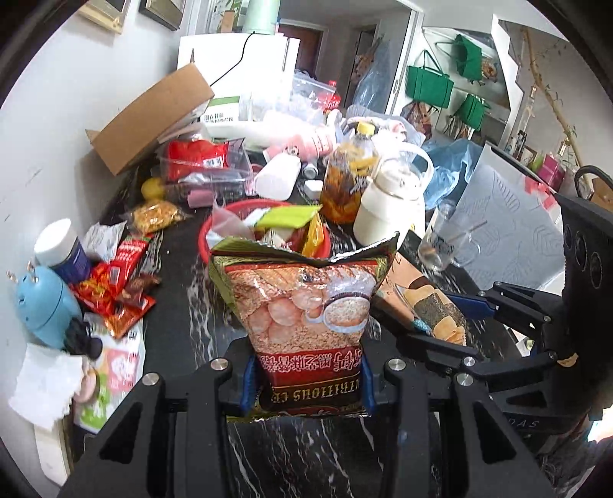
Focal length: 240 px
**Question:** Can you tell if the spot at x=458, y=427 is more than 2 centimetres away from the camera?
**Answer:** yep

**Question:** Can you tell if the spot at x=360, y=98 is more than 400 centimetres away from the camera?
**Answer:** nope

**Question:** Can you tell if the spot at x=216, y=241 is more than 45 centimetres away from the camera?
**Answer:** nope

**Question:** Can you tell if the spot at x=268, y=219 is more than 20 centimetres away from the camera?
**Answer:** yep

